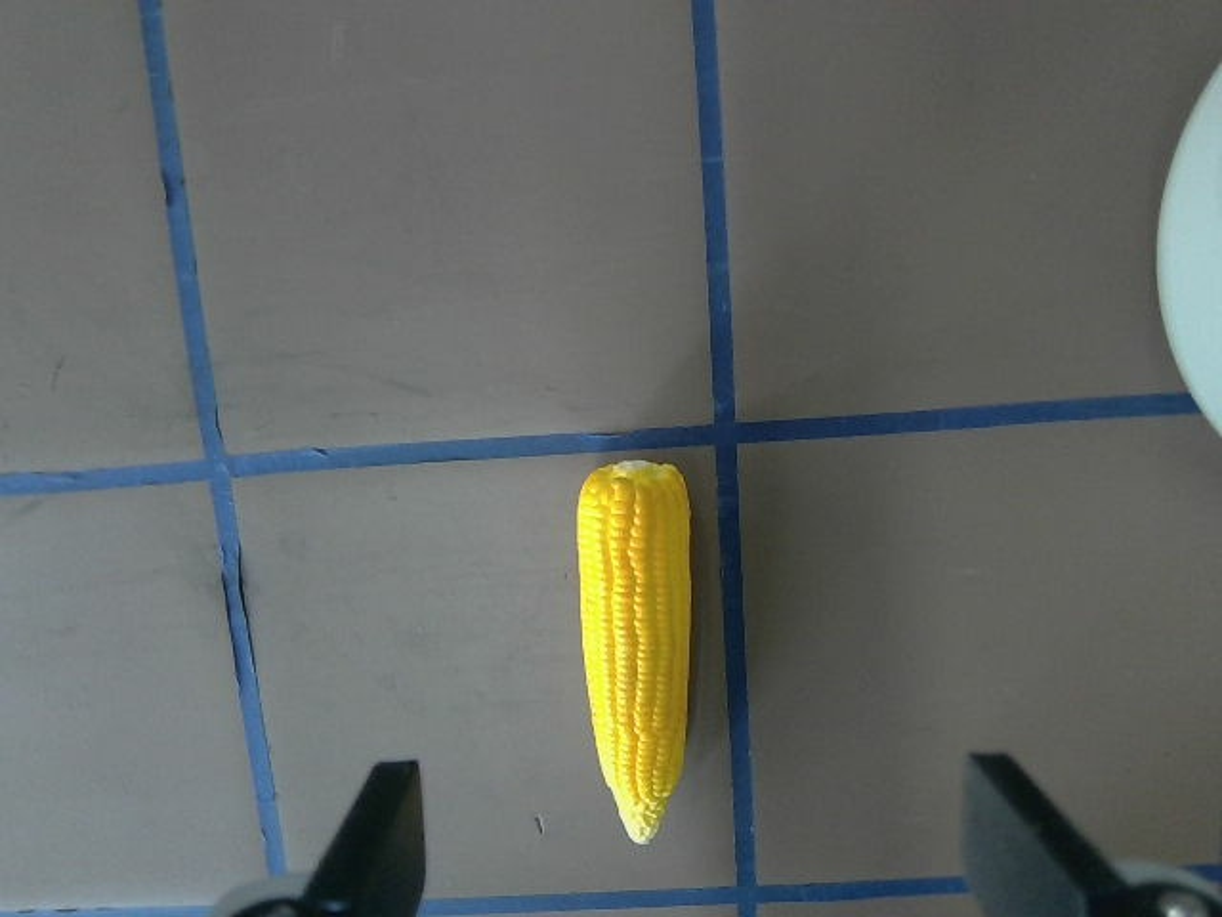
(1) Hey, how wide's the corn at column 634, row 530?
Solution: 0.046 m
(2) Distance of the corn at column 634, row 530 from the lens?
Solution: 0.369 m
